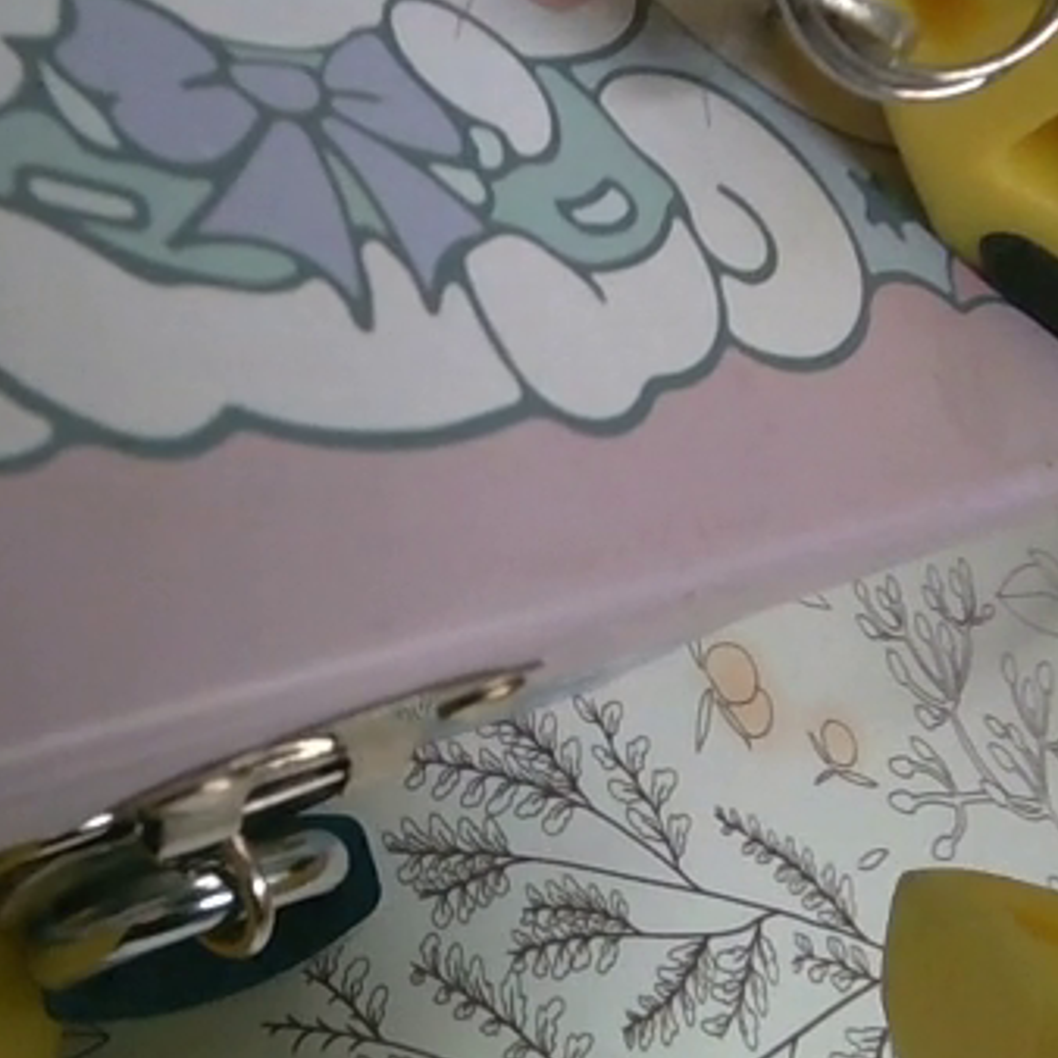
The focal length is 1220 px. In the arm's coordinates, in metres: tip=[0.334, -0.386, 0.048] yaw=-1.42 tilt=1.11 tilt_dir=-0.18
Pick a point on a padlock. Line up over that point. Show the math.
Padlock: at (205, 884)
Going straight down, the gripper lands at: (301, 988)
Offset right in the image: about -0.025 m
Offset up in the image: about -0.001 m
Image right, in the arm's axes = (cos(yaw), sin(yaw)) = (cos(-1.42), sin(-1.42)) = (0.150, -0.989)
Image up, in the arm's axes = (-sin(yaw), cos(yaw)) = (0.989, 0.150)
Move = offset right * image right + offset up * image up = -0.025 * (0.150, -0.989) + (-0.001) * (0.989, 0.150) = (-0.005, 0.025) m
Target = tip + move = (0.334, -0.386) + (-0.005, 0.025) = (0.329, -0.361) m
Length of the move = sqrt((-0.005)^2 + 0.025^2) = 0.025 m
Lined up before moving (within 0.02 m)? 0.025 >= 0.02, so no
